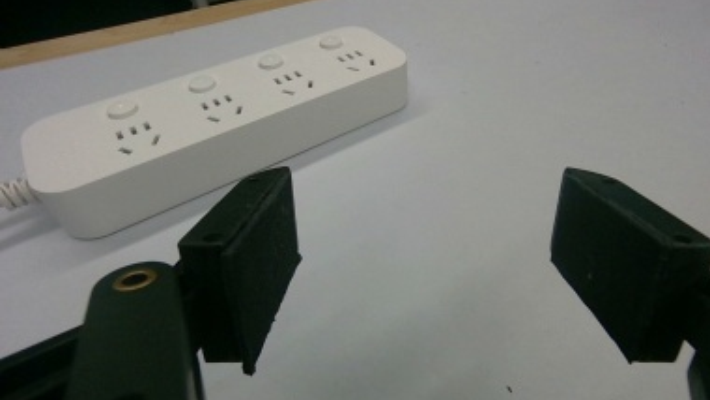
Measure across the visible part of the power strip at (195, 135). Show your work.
True size: about 19.2 cm
Edge pixels: (33, 190), (405, 66)
Apparent size = sqrt((405 - 33)^2 + (190 - 66)^2) = 392 px
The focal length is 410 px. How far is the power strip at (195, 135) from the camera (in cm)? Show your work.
Depth = focal length * true size / apparent size = 410 * 19.2 / 392 = 20.1 cm
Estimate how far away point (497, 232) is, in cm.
19.4
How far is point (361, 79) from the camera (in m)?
0.230
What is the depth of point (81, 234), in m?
0.189
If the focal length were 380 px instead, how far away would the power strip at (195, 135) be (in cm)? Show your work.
Depth = focal length * true size / apparent size = 380 * 19.2 / 392 = 18.6 cm
